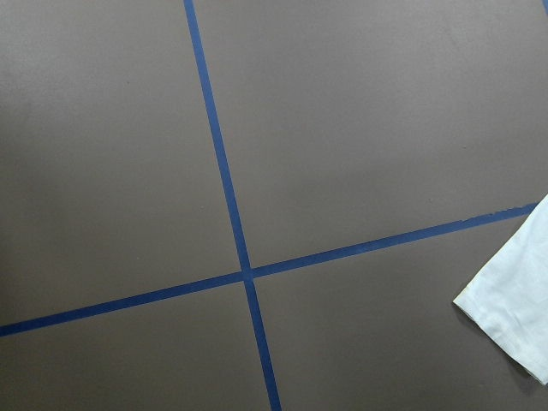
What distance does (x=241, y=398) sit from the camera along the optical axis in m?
0.393

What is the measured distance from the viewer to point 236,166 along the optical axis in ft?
1.389

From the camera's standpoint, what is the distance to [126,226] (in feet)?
1.355

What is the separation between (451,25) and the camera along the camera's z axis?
0.448m

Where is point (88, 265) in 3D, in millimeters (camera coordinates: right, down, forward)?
(-190, 59, 407)

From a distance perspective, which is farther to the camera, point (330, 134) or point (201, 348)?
point (330, 134)

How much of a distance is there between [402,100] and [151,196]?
0.290m

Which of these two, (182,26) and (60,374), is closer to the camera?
(60,374)

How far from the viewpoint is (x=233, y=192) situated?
419 millimetres

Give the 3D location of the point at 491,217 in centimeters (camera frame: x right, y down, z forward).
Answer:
(22.8, 1.1, 42.0)

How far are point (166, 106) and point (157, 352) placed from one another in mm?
256

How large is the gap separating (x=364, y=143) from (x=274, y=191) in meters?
0.110

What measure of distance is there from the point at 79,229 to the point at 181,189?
113mm

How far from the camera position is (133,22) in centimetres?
44.3

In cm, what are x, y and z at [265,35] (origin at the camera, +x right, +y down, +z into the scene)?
(-1.0, -19.2, 44.3)

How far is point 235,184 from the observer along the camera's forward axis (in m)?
0.421

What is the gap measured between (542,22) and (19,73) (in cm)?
58.8

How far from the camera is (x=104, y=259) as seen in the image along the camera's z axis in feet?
1.340

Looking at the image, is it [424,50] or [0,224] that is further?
[424,50]

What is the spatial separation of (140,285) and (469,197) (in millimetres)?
355

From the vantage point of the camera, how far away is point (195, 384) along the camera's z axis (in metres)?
0.394
